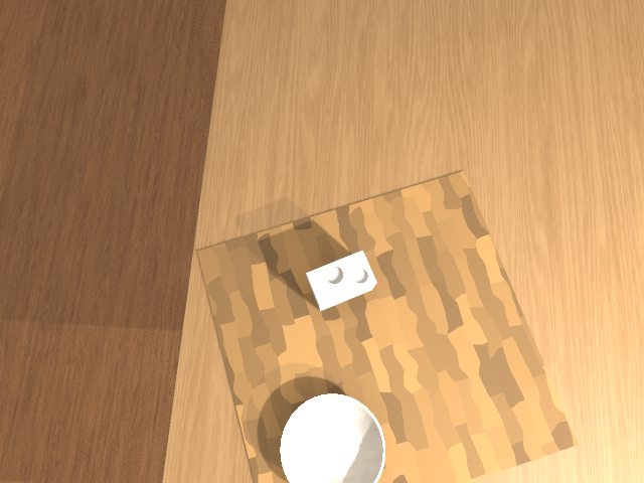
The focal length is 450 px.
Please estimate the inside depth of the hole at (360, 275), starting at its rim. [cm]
0.5 cm
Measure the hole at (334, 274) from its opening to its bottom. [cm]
0.6 cm
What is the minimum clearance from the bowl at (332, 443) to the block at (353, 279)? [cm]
11.2 cm
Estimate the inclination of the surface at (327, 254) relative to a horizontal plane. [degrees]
0°
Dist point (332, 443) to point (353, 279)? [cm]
22.5 cm
